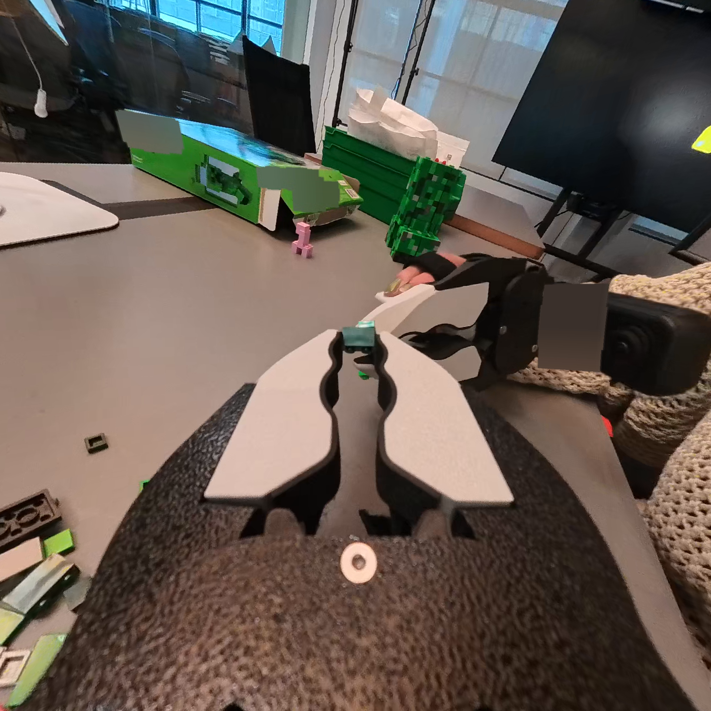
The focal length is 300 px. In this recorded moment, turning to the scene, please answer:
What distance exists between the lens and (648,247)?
3.25 meters

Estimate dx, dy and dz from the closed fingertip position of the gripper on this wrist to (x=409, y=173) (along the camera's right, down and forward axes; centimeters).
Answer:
(10.5, -34.7, 43.8)

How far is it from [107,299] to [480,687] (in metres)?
0.30

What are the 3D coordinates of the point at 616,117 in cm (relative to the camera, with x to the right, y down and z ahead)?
(176.4, -161.3, 202.0)

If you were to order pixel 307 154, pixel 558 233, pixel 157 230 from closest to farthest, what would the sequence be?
pixel 157 230
pixel 307 154
pixel 558 233

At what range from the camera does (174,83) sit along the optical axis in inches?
110.95

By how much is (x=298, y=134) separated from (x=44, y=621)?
5.704 feet

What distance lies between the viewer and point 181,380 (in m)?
0.20

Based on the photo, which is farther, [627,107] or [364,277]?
[627,107]

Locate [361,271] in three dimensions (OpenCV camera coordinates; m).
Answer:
(0.009, -0.120, 0.425)

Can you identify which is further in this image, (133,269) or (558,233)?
(558,233)

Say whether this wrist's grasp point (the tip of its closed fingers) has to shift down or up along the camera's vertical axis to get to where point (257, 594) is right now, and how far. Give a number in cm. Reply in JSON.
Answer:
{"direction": "down", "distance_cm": 4.6}

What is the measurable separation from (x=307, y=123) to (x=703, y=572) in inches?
72.95

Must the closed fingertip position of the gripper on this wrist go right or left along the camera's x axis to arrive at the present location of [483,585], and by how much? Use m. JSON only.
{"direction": "right", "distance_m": 0.020}

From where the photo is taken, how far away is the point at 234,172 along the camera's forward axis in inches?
16.44

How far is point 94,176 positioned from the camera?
42.1 cm

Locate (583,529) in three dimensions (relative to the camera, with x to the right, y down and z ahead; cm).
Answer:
(4.4, 3.4, 5.8)

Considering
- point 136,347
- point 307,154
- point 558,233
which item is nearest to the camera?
point 136,347

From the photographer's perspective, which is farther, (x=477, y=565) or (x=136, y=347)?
(x=136, y=347)

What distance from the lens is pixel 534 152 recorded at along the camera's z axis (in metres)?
2.26

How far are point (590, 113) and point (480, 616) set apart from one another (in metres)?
3.08

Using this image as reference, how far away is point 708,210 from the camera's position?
2065mm

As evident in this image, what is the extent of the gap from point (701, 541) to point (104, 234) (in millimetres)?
551

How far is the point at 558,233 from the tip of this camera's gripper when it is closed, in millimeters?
4355

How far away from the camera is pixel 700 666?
0.499ft

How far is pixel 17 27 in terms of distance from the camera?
6.205 feet
